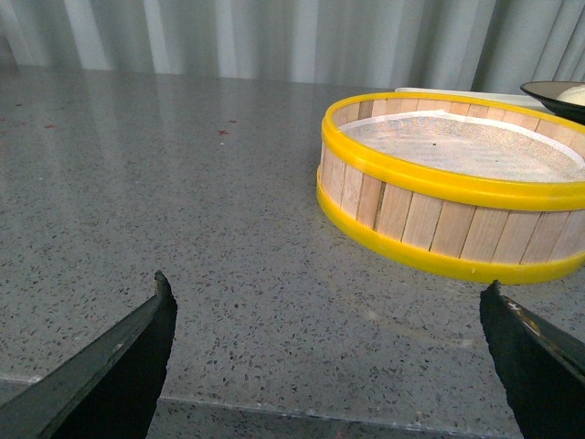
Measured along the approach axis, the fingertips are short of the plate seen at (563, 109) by 26.3 centimeters.
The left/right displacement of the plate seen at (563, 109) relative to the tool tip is 24.1 centimeters right.
